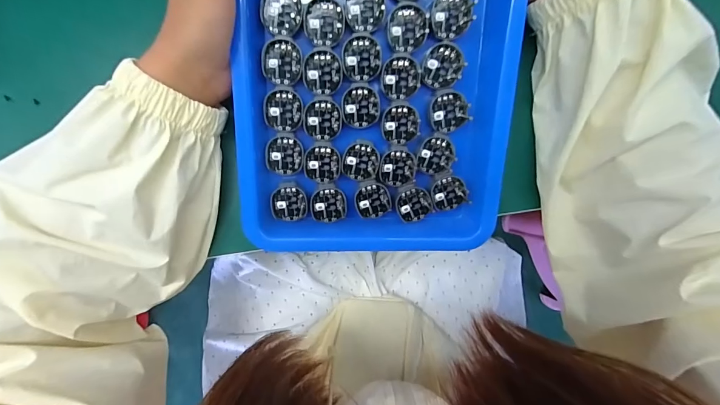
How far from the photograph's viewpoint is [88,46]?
248 mm

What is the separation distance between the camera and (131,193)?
193mm

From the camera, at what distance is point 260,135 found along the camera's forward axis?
0.228 metres

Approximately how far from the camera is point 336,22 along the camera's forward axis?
0.220 meters

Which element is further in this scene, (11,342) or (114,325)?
(114,325)

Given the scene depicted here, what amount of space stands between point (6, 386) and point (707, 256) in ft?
1.310

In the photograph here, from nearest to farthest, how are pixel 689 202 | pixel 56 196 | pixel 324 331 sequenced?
pixel 56 196, pixel 689 202, pixel 324 331

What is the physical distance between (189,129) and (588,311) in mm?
310

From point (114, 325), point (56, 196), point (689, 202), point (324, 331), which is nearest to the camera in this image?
point (56, 196)

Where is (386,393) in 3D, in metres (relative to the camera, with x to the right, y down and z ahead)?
(0.017, 0.124, 0.233)

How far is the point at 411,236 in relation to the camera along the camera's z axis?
0.863 ft

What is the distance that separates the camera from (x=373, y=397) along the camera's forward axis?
0.231 m

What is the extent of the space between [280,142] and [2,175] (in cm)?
15.5

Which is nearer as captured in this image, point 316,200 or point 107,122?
point 107,122

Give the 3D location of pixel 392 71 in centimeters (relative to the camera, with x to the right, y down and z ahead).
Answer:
(2.1, -8.6, 23.1)

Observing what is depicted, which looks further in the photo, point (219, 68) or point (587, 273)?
point (587, 273)

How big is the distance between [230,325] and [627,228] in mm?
394

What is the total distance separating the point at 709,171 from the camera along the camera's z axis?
0.220 m

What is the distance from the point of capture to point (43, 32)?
0.240m

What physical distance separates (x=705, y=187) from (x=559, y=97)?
0.325 feet

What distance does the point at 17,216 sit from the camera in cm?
19.3

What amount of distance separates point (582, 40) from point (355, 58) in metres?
0.142

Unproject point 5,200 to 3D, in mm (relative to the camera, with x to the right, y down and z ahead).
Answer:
(-198, -1, 193)
